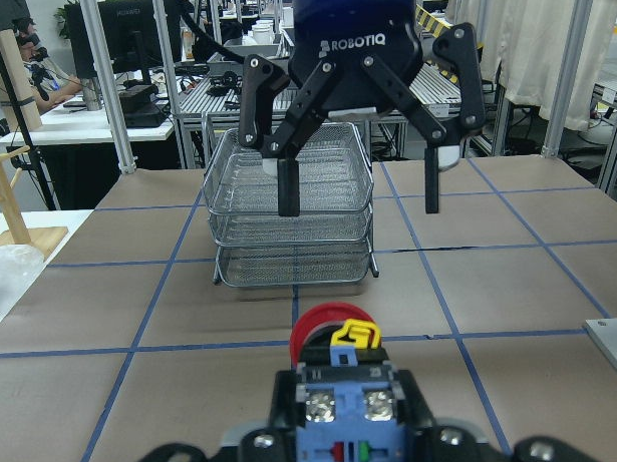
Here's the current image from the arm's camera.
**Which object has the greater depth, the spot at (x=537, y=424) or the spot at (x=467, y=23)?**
The spot at (x=537, y=424)

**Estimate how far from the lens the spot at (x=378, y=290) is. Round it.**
79 cm

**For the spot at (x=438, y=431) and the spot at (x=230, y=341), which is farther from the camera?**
The spot at (x=230, y=341)

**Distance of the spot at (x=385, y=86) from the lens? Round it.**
26 cm

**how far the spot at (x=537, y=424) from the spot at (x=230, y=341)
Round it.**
42 cm

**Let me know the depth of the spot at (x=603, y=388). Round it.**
59 cm

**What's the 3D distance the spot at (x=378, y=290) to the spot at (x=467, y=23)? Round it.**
58 cm

